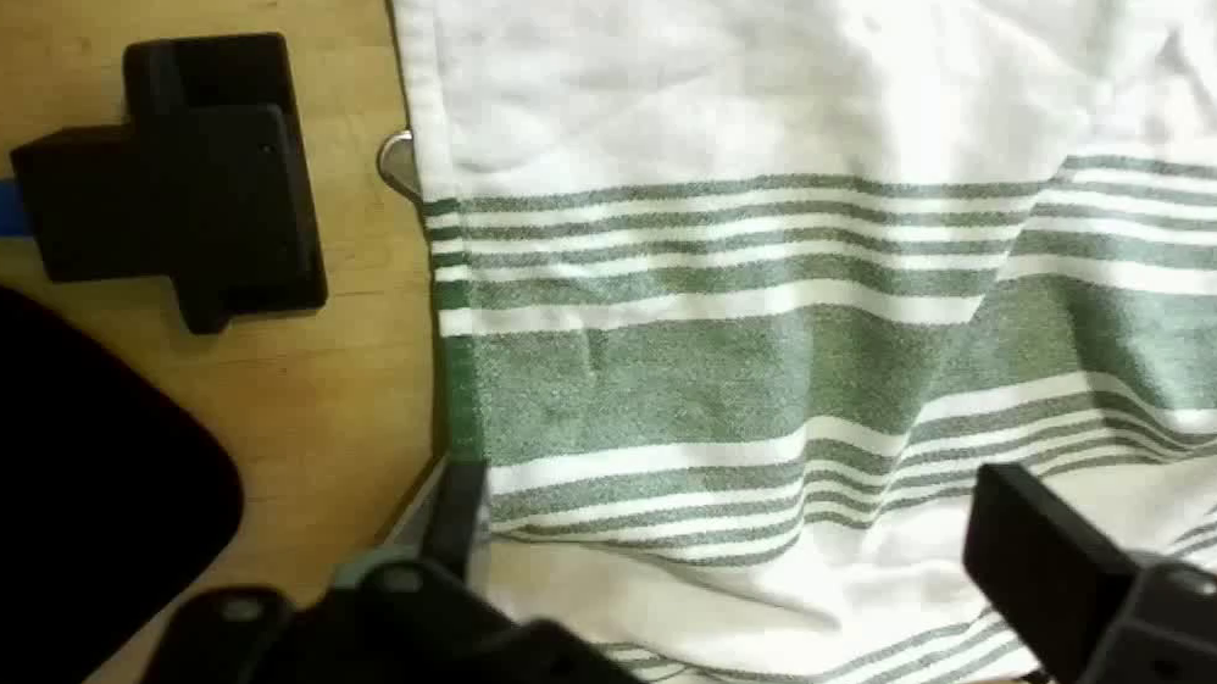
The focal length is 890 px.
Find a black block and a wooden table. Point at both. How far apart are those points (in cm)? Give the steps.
Black block: at (226, 203), depth ≈ 29.7 cm
Wooden table: at (343, 410), depth ≈ 38.3 cm
Difference across the image ≈ 7.2 cm
Depth difference = 38.3 - 29.7 = 8.6 cm
Straight-line distance = sqrt(difference across the image^2 + depth difference^2) = sqrt(7.2^2 + 8.6^2) = 11.2 cm
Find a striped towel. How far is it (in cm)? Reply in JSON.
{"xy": [685, 361], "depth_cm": 38.8}
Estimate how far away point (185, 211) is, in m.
0.296
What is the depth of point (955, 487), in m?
0.453
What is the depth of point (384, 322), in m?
0.369
